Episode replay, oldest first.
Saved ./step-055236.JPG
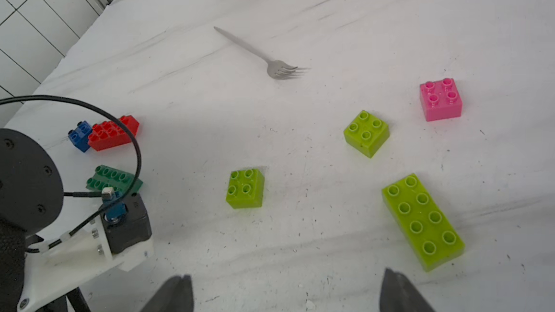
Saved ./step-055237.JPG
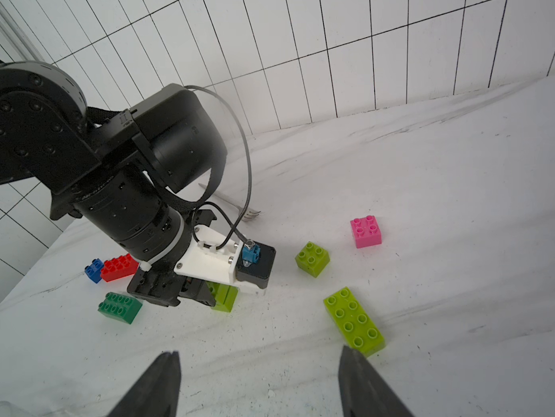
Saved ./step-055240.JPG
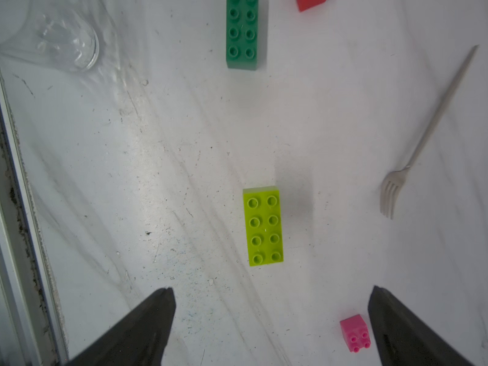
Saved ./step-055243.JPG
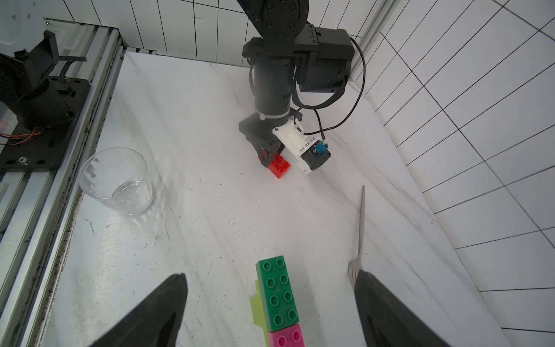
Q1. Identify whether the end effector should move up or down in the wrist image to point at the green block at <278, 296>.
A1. down

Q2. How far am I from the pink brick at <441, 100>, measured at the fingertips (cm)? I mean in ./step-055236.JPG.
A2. 27.0 cm

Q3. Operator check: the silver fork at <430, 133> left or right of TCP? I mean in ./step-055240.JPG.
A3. right

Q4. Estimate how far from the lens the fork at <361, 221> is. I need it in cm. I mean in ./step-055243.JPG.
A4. 39.7 cm

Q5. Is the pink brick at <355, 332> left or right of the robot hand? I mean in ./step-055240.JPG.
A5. right

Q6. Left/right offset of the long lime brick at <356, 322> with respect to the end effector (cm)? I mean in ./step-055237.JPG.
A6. right: 10.1 cm

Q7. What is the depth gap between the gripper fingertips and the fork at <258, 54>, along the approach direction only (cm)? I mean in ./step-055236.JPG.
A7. 39.3 cm

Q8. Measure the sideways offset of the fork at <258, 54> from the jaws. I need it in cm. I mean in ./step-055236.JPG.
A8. left: 4.1 cm

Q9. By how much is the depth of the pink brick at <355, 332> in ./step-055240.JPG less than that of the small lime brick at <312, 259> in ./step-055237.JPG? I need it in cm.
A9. 6.9 cm

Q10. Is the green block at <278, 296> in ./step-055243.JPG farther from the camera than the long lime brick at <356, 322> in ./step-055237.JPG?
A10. no

